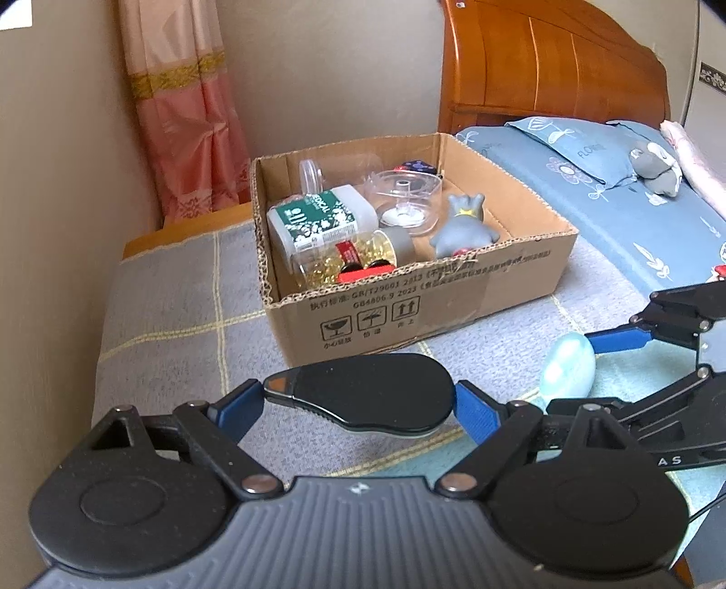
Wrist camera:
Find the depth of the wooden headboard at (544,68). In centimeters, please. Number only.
87
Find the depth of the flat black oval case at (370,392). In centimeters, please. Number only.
14
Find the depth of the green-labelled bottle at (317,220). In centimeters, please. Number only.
27
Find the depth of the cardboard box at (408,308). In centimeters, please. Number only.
23
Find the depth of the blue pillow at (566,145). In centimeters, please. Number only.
79
